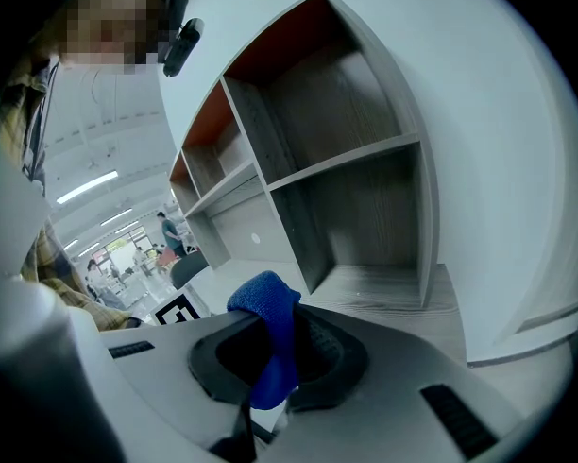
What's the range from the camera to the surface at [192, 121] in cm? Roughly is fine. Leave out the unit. 29
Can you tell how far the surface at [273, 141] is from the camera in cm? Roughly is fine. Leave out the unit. 29
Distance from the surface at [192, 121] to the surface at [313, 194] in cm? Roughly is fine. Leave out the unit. 41
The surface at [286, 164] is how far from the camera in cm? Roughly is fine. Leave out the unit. 31
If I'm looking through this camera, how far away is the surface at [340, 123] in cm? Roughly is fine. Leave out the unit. 25
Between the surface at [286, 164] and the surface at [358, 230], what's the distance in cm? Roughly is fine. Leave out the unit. 24
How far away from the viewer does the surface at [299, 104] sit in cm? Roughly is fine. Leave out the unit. 27
